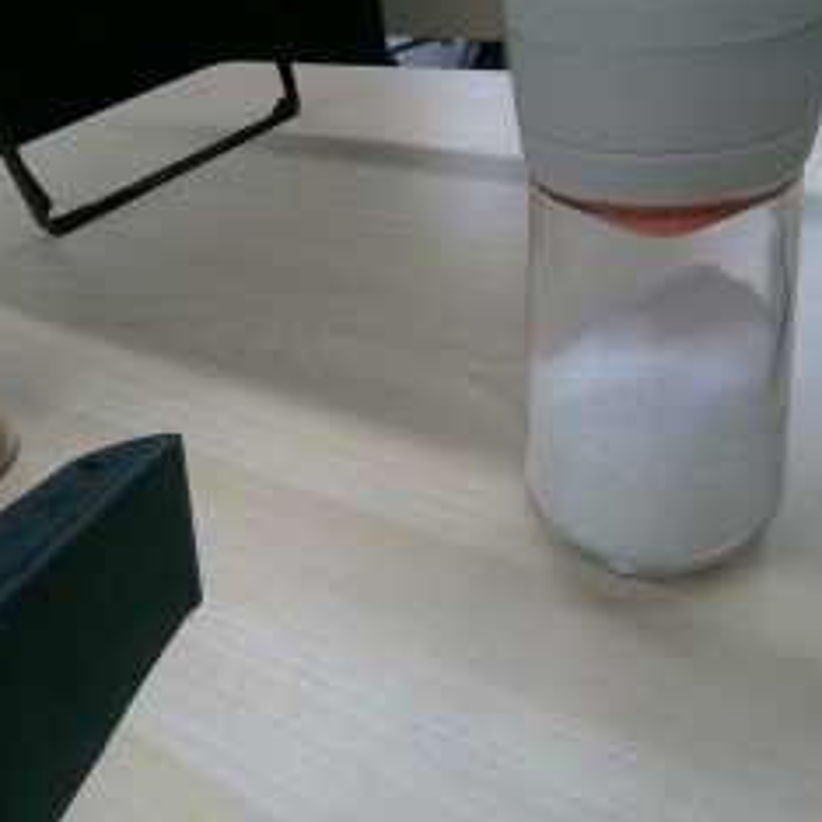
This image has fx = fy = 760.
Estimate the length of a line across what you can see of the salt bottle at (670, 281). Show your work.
Physical size ≈ 6.0 cm
Edges: (529, 281), (795, 281)
Size in pixels = 795 - 529 = 266 px
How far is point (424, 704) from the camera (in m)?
0.183
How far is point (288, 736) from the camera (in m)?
0.181
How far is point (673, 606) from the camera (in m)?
0.197
